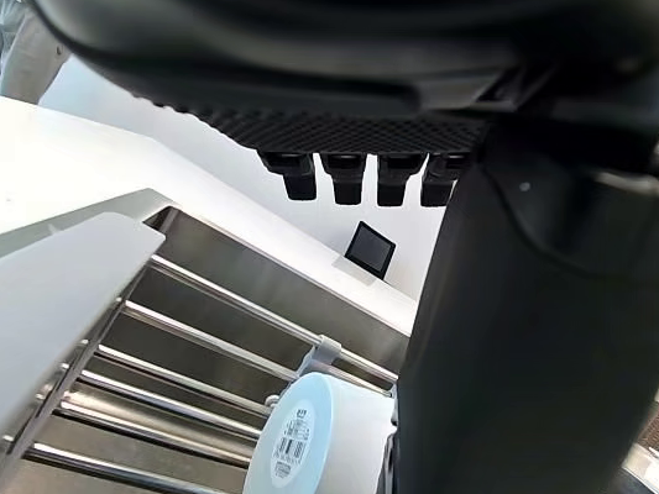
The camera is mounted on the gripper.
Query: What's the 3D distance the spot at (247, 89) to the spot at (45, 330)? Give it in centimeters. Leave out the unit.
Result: 10.3
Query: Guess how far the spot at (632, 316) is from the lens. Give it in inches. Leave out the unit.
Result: 1.7
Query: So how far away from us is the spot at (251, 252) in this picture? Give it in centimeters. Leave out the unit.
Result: 39.4
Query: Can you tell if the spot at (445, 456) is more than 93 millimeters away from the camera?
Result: No
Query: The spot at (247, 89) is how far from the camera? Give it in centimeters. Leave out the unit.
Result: 5.8
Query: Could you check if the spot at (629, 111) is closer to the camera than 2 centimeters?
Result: No
